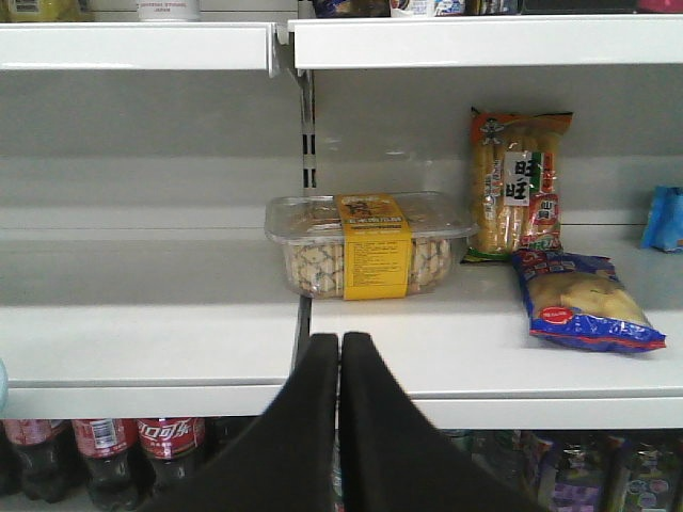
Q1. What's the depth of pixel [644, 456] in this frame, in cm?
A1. 60.4 centimetres

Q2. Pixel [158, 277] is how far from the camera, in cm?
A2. 68.2 centimetres

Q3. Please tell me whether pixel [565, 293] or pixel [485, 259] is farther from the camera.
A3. Pixel [485, 259]

